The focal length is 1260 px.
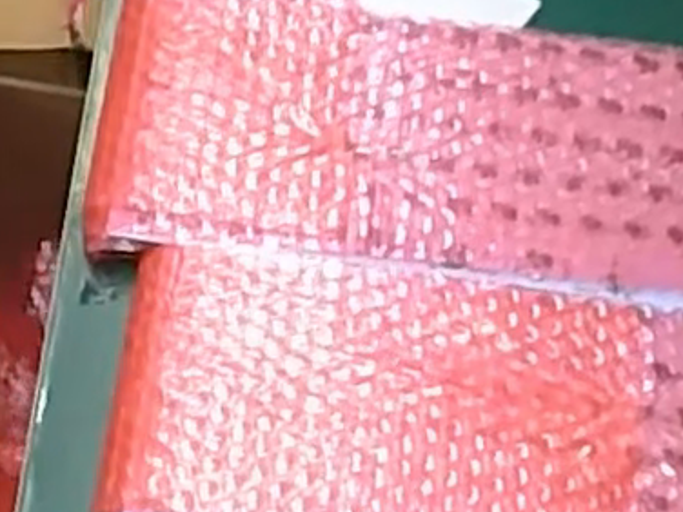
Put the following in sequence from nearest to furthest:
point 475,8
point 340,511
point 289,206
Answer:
point 340,511 < point 289,206 < point 475,8

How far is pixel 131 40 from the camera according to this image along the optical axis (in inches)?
21.87

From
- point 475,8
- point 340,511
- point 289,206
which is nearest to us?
point 340,511

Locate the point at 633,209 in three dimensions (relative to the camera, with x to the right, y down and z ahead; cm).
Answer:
(12.5, -1.9, 55.2)

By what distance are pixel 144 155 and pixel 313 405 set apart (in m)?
0.132

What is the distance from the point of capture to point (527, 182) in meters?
0.549

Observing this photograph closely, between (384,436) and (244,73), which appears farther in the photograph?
(244,73)

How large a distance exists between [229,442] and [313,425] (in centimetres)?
3.3

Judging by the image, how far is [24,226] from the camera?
110.5 centimetres

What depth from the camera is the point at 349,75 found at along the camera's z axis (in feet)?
1.821

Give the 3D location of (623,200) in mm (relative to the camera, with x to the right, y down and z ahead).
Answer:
(121, -23, 553)

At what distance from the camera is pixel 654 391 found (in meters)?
0.512

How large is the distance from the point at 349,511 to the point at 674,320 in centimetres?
16.0

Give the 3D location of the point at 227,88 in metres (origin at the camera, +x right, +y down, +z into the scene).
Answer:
(-0.049, -0.072, 0.545)

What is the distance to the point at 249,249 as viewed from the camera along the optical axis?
1.711 feet

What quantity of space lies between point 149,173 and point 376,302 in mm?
111

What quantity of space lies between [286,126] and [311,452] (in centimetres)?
14.5

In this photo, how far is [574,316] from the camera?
0.521 m

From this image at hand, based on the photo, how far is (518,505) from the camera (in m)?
0.479

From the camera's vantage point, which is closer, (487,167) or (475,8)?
(487,167)

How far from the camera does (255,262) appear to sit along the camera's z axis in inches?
20.41

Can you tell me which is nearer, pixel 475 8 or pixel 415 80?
pixel 415 80

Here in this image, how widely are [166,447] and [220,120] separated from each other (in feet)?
0.483
